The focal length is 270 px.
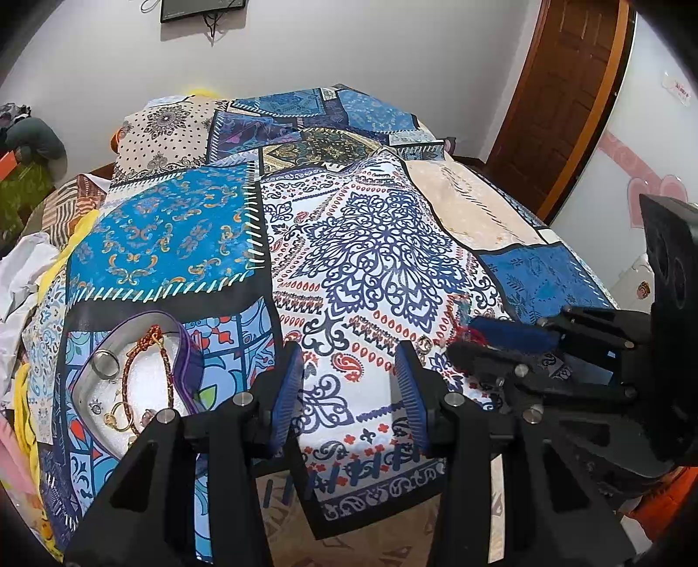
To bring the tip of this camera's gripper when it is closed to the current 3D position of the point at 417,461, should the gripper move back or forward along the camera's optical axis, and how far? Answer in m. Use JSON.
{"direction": "back", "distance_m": 0.033}

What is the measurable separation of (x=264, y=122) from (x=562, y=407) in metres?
0.667

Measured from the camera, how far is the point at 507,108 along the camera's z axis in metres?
1.499

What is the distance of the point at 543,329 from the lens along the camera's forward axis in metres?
0.125

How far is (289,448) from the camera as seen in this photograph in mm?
103

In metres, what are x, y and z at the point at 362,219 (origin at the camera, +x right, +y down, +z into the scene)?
(0.010, -0.049, 0.204)

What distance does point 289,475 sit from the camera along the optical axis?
92 millimetres

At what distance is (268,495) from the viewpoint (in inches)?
3.32

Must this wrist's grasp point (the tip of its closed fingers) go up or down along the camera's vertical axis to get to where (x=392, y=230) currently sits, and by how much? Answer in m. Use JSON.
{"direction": "up", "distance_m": 0.072}

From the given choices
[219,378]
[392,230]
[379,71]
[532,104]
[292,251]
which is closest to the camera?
[219,378]

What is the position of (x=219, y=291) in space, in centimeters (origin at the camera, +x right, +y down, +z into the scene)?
(-10.2, 0.8, 19.4)

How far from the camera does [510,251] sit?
0.223m

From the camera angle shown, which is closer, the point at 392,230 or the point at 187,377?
the point at 187,377

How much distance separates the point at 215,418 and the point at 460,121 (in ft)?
7.084

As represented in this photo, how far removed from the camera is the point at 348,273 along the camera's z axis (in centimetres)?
16.3

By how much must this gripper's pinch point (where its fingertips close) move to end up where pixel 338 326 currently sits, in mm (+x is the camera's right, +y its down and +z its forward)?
(-6, -11, 11)

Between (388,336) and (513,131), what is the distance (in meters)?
2.191

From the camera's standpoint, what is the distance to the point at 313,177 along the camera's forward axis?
0.279m

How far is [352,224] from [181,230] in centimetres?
16.5

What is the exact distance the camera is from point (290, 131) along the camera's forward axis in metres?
0.550

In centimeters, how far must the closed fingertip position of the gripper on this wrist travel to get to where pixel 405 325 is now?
4.0

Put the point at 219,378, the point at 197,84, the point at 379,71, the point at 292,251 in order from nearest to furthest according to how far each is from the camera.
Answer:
1. the point at 219,378
2. the point at 292,251
3. the point at 197,84
4. the point at 379,71

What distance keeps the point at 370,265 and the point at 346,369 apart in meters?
0.068

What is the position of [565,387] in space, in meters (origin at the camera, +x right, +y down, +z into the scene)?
(0.094, 0.046, 0.082)

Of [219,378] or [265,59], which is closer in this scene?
[219,378]

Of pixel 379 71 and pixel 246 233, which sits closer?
pixel 246 233

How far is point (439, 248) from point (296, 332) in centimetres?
12.9
